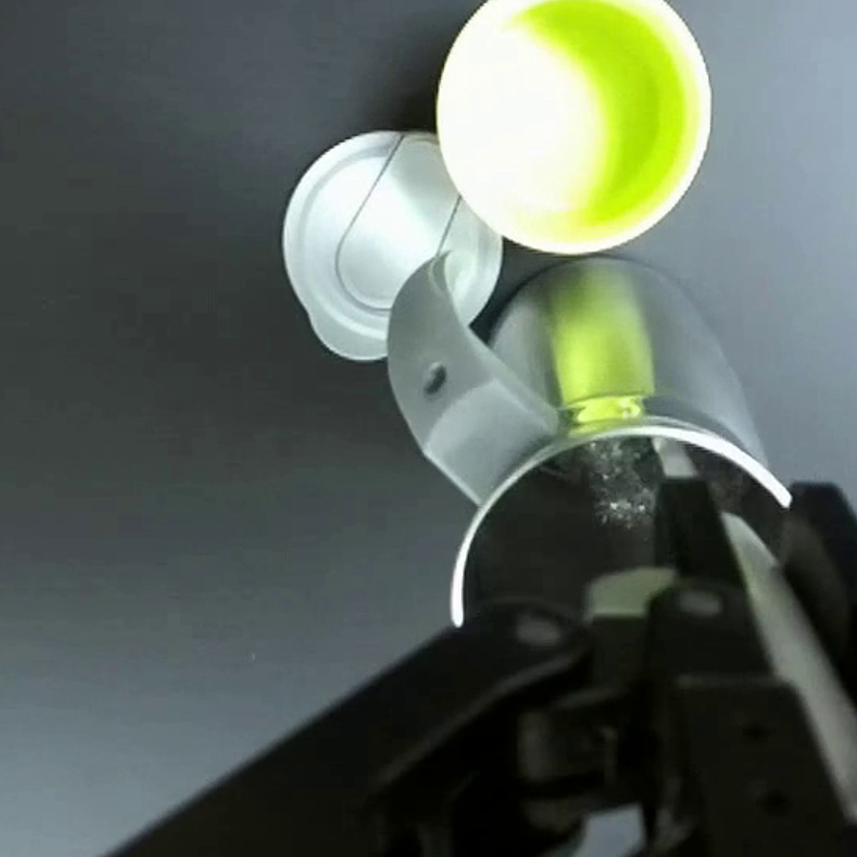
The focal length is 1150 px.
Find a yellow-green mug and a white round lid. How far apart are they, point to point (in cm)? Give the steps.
Yellow-green mug: at (574, 83), depth ≈ 43.2 cm
White round lid: at (379, 216), depth ≈ 45.1 cm
Difference in the image plane ≈ 8.9 cm
Depth difference = 45.1 - 43.2 = 1.9 cm
Straight-line distance = sqrt(difference in the image plane^2 + depth difference^2) = sqrt(8.9^2 + 1.9^2) = 9.1 cm
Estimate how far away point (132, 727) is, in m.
0.53
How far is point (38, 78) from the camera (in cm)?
44.5
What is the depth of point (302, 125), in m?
0.45
